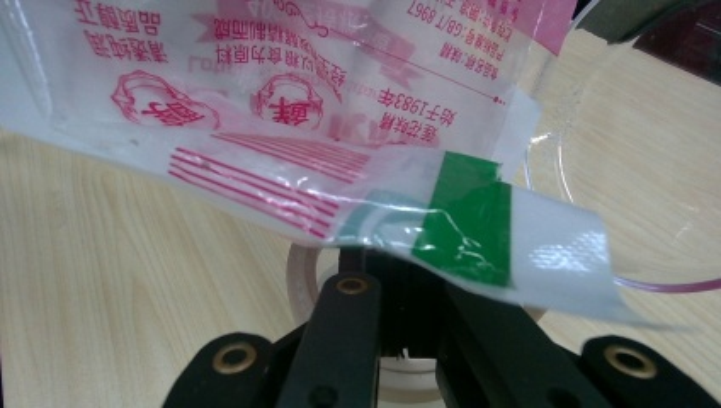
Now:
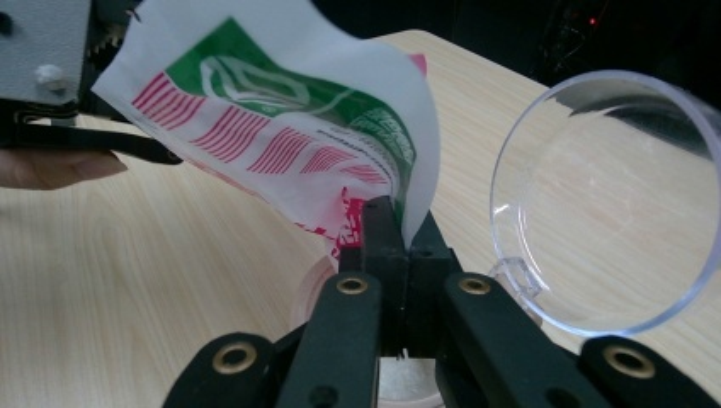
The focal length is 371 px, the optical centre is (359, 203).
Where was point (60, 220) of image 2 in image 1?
[58, 163]
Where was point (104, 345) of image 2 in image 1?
[104, 290]
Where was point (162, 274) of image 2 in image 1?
[163, 220]
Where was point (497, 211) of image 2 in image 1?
[533, 143]
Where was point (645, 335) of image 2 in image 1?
[685, 297]
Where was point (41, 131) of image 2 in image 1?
out of view
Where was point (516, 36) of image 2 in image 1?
out of view
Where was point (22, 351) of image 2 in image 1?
[23, 293]
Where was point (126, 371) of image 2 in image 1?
[127, 316]
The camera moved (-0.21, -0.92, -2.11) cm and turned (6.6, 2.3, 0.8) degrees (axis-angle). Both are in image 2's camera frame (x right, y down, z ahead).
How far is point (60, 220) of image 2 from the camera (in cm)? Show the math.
In image 1: (58, 163)
Lens distortion: small
Corrected for the turn = (58, 163) rotated by (-6.6, -2.3, -0.8) degrees = (34, 210)
Shift in x = 34 - 60 = -26 px
Pixels from centre = 34 - 359 = -325 px
Depth = (focal length * move right - pixels from centre * move ahead) / shift = (371 * (-0.21) - (-325) * (-2.11)) / (-26) = (-77.91 - 685.75) / (-26) = -763.66 / (-26) = 29.4 cm
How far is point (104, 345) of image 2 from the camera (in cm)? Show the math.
In image 1: (104, 290)
Lens distortion: small
Corrected for the turn = (104, 290) rotated by (-6.6, -2.3, -0.8) degrees = (73, 344)
Shift in x = 73 - 104 = -31 px
Pixels from centre = 73 - 359 = -286 px
Depth = (focal length * move right - pixels from centre * move ahead) / shift = (371 * (-0.21) - (-286) * (-2.11)) / (-31) = (-77.91 - 603.46) / (-31) = -681.37 / (-31) = 22.0 cm
